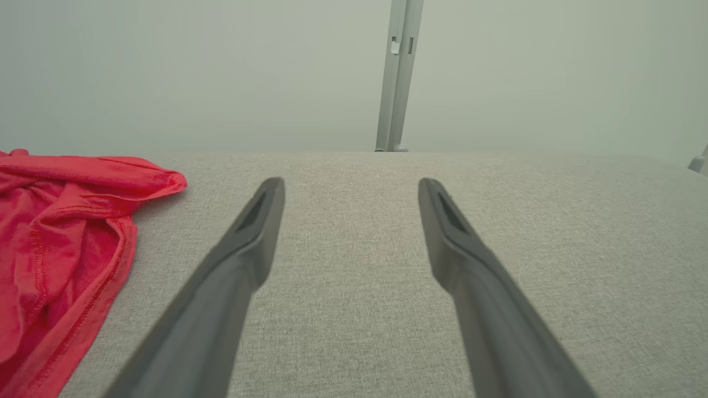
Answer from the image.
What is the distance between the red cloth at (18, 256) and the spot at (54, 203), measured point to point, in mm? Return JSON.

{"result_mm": 45}

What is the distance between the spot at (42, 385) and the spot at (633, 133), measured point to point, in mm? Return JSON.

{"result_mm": 1258}

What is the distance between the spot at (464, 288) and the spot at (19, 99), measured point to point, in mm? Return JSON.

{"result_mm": 927}

